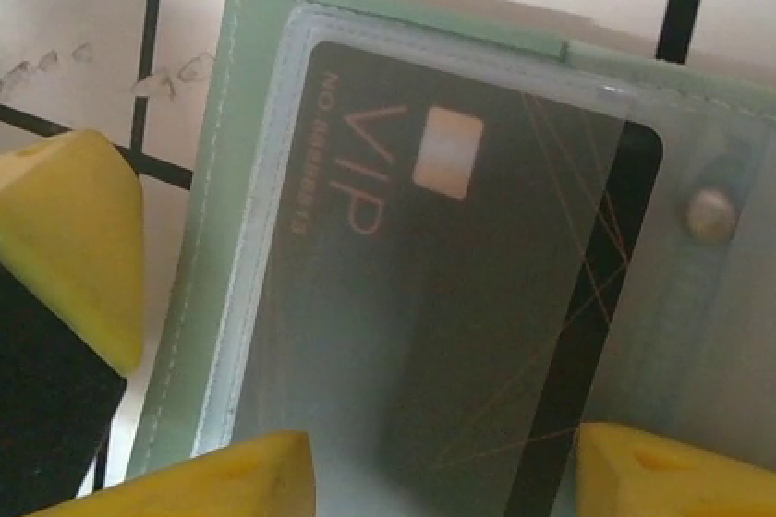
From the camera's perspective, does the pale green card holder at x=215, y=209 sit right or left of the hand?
Left.
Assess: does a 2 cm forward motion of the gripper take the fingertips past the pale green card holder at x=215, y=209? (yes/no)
No.
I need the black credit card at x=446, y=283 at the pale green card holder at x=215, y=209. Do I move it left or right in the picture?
Left.
